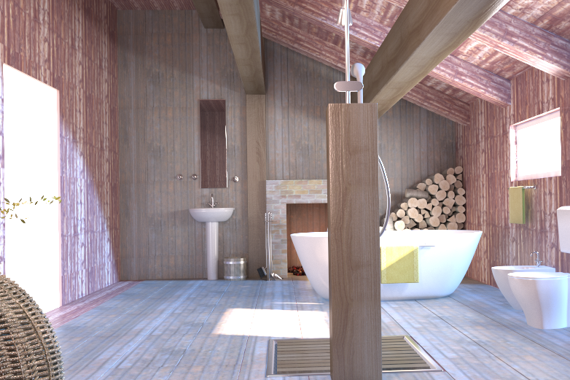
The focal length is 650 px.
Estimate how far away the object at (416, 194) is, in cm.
852.9
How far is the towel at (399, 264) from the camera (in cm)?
612.3
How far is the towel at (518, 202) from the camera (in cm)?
631.6
